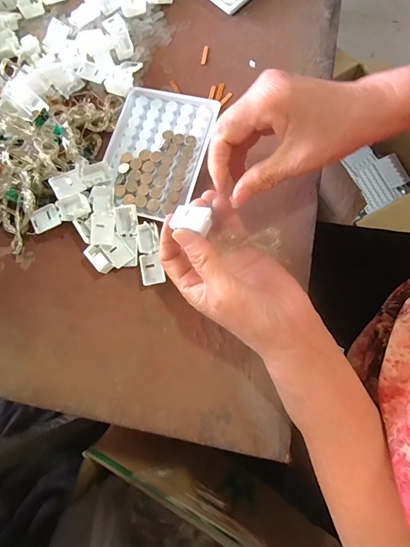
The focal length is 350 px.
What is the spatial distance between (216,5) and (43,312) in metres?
0.359

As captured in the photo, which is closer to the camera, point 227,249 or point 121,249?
point 227,249

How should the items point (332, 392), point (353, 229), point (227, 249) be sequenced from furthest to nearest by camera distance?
point (353, 229), point (227, 249), point (332, 392)

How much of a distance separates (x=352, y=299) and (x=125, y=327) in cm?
38.8

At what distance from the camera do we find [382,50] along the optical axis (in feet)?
3.808

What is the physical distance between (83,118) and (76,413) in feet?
0.889

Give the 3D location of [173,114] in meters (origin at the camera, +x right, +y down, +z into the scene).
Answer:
(-0.032, -0.156, 0.341)

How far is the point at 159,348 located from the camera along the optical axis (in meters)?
0.299

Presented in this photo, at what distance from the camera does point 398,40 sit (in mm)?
1181

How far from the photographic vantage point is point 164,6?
37.3 cm

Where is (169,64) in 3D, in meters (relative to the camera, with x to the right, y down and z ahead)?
(-0.037, -0.216, 0.359)

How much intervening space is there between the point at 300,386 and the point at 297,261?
105 mm

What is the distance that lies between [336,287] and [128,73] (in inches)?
16.36

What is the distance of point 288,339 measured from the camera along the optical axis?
244 mm

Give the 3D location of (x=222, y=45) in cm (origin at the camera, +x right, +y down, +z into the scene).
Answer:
(1.7, -23.4, 35.9)

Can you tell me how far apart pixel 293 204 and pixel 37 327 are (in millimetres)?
254

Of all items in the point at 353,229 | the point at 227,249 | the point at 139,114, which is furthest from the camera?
the point at 353,229

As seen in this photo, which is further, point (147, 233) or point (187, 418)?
point (147, 233)

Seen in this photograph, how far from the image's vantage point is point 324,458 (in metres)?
0.259

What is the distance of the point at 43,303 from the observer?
1.044 feet

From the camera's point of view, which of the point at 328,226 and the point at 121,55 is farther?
the point at 328,226

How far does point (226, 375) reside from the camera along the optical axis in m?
0.287

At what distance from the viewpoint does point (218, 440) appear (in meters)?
0.278
